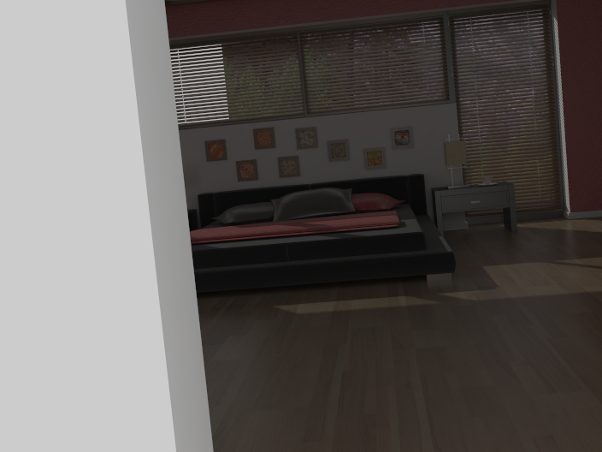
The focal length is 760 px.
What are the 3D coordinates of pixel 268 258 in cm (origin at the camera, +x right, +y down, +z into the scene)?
(-21, 21, 509)

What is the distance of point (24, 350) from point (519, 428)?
1.79 m

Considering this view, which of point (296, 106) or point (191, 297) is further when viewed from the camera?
point (296, 106)

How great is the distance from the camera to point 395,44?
737cm

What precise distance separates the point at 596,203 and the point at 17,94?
22.8ft

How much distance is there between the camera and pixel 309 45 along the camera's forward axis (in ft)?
24.6

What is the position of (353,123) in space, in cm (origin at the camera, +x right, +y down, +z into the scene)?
(50, -98, 721)

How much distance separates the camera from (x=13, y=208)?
1.04m

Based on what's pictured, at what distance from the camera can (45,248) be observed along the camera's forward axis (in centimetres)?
104

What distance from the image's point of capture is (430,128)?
7146 mm

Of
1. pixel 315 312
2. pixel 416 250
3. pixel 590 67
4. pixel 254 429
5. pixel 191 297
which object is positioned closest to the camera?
pixel 191 297

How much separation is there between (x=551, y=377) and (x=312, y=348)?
1.14m

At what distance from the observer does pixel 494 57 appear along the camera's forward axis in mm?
7276

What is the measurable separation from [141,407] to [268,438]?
5.11 ft

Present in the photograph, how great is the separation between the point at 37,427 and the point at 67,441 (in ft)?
0.16

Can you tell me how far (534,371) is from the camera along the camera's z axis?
2.93 meters

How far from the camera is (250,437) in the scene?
8.40ft

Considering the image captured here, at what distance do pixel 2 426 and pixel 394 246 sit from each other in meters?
4.06

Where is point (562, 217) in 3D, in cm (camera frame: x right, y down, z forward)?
(257, -9, 743)

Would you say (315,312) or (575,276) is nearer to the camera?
(315,312)

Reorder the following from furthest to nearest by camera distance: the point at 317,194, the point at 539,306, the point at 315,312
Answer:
the point at 317,194 → the point at 315,312 → the point at 539,306

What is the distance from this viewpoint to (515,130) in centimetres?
735

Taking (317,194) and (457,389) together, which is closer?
(457,389)
